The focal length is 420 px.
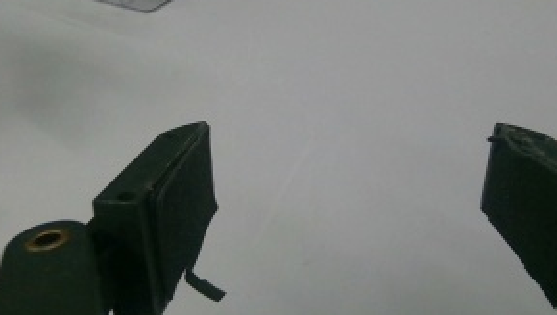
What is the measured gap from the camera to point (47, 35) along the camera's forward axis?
15.85 inches

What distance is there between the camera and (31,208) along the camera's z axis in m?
0.24

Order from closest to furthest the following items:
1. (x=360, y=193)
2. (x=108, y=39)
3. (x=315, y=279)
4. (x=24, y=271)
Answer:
1. (x=24, y=271)
2. (x=315, y=279)
3. (x=360, y=193)
4. (x=108, y=39)

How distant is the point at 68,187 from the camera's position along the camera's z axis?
25.1 cm

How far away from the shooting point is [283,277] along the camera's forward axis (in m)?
0.18

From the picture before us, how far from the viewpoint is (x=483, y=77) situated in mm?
249

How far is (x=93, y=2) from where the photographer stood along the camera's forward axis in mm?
443

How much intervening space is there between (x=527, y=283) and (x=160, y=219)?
0.15m

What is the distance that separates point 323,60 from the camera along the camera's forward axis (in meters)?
0.29

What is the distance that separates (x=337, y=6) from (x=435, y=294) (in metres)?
0.26

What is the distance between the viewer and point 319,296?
0.572 feet

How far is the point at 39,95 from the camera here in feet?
1.08

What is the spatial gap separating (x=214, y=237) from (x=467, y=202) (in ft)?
0.40

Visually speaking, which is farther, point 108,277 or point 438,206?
point 438,206

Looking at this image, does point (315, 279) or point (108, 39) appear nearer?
point (315, 279)

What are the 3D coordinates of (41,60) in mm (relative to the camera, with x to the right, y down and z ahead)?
(-201, -83, 369)

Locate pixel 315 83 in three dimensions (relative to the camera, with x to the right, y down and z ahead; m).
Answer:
(0.026, -0.050, 0.277)

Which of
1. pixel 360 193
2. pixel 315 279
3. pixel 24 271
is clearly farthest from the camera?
pixel 360 193

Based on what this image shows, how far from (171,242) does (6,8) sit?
0.51 meters

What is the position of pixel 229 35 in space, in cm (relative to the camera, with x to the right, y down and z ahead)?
(-4.0, -10.1, 34.5)

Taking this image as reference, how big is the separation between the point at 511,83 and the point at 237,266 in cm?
19.1

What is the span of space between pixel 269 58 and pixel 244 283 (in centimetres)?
17.8

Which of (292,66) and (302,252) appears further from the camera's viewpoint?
(292,66)
